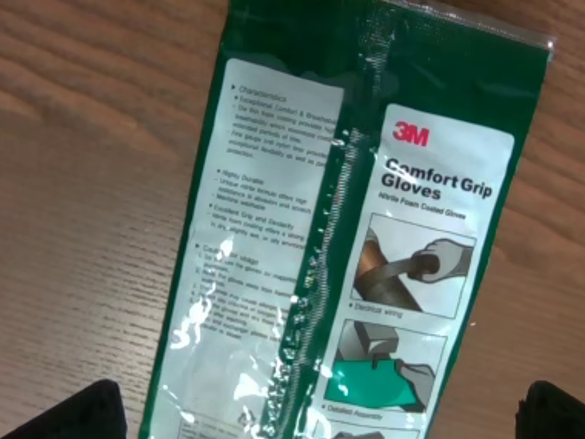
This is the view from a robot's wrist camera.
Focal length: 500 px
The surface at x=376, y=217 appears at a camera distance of 8 inches.
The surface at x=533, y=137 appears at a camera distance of 9 inches.
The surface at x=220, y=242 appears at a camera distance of 9 inches.
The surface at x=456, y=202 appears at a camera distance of 9 inches.
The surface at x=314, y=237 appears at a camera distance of 8 inches.
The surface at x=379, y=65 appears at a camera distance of 8 inches.
